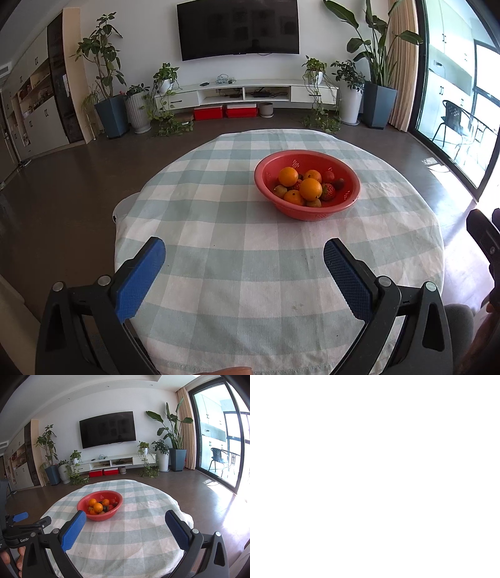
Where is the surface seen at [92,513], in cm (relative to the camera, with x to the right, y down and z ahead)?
(-13.5, 12.4, 36.2)

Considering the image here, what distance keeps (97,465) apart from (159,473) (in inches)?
60.13

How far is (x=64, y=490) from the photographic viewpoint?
1841 millimetres

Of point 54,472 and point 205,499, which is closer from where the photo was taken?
point 205,499

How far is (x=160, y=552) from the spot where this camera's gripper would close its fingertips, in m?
0.197

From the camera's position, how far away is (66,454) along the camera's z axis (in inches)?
86.76

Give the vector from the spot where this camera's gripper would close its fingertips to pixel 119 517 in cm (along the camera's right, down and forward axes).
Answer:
(-2.6, 9.7, 23.1)

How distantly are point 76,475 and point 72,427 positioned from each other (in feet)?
4.276

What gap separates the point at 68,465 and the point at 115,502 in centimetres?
226.6

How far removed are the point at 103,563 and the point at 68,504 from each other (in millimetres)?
388

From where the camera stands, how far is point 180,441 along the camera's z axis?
179.9 cm

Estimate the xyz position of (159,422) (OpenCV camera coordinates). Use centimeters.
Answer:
(86.9, -153.8, 197.5)

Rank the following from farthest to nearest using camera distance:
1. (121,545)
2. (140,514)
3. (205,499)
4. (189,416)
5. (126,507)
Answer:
(189,416) > (205,499) > (126,507) > (140,514) > (121,545)

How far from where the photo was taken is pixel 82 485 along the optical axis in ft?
6.358

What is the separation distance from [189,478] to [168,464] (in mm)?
776

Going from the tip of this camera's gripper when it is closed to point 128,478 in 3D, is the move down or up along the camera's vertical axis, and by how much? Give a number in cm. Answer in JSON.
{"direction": "up", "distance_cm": 14.7}

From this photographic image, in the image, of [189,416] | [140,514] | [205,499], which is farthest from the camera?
[189,416]

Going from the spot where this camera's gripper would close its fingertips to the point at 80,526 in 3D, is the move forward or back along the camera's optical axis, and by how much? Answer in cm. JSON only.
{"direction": "back", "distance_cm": 4.1}

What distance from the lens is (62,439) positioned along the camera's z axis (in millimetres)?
2038

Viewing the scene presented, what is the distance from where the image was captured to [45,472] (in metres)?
2.206

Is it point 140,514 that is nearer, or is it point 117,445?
point 140,514

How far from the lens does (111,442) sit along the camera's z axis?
2138 mm

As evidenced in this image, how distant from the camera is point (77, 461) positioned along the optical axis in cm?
211.0

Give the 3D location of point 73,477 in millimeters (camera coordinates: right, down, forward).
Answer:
(-1270, -138, 2130)

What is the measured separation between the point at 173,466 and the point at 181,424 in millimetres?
1274

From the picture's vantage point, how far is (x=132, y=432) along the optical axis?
2046mm

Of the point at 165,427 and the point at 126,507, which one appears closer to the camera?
the point at 126,507
